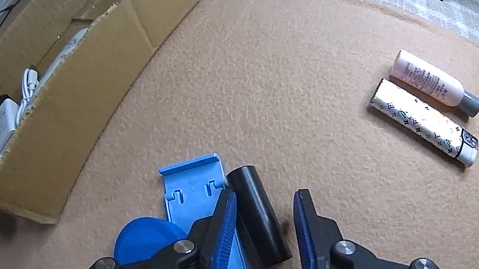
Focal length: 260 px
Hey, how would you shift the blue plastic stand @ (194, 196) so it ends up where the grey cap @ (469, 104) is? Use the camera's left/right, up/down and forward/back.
Right: 17.8 cm, up: 5.3 cm, forward: 0.3 cm
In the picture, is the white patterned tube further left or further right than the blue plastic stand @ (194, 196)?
Right
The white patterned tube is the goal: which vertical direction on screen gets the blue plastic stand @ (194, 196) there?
Up
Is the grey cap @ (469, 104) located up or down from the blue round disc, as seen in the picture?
Up
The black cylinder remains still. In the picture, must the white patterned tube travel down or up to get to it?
Down
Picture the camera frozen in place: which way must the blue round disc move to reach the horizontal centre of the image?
Right
